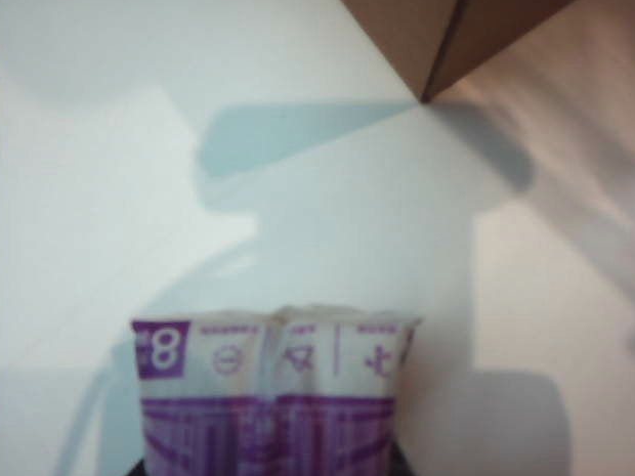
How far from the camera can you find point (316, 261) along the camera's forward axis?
4.55 inches

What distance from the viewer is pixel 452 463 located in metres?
0.108

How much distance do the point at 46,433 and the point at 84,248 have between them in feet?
0.148

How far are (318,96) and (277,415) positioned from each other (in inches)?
3.17

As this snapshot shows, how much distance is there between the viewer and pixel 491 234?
114 mm

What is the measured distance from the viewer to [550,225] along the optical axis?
114 millimetres

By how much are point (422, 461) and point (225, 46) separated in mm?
115

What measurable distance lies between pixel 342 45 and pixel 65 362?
10.6 cm

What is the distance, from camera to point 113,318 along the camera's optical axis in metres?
0.116

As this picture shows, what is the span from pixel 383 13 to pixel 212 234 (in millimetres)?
65

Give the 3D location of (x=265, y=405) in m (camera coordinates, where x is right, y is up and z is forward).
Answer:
(-0.008, -0.027, 0.074)

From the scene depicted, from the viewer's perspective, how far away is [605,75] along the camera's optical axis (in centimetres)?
11.9

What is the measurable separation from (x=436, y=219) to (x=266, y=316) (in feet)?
0.177

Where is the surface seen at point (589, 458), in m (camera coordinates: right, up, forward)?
(0.063, -0.051, 0.106)

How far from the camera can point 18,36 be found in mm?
128

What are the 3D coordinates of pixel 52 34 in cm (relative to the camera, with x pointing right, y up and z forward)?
(-7.1, 5.5, 12.7)

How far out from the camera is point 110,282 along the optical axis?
0.117 m

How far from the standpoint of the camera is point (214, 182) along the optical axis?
0.392 ft
